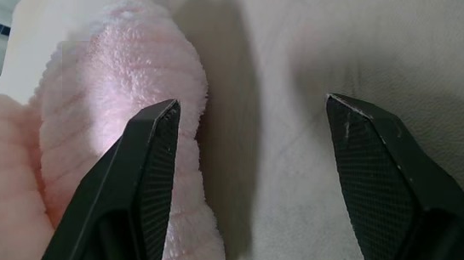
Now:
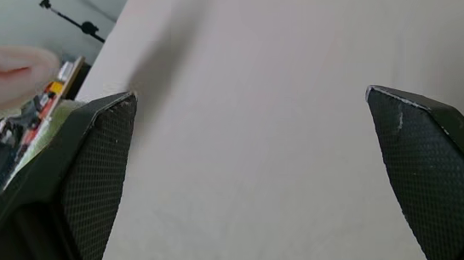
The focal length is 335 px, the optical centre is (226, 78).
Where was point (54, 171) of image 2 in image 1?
on the gripper
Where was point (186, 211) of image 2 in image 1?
hidden
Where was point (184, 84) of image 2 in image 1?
hidden
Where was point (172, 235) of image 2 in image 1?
hidden
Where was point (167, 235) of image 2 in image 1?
hidden
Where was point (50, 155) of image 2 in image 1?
on the gripper
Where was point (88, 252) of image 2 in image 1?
on the gripper
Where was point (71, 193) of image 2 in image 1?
on the gripper
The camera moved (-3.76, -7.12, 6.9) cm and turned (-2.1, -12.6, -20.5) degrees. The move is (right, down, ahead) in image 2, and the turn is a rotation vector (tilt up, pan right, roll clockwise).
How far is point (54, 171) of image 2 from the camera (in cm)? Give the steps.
Match in image 1: it moves with the camera, so can't triangulate
Estimated depth: about 5.9 cm
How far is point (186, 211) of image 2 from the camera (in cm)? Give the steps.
Match in image 1: hidden, so can't triangulate
Estimated depth: about 20.6 cm
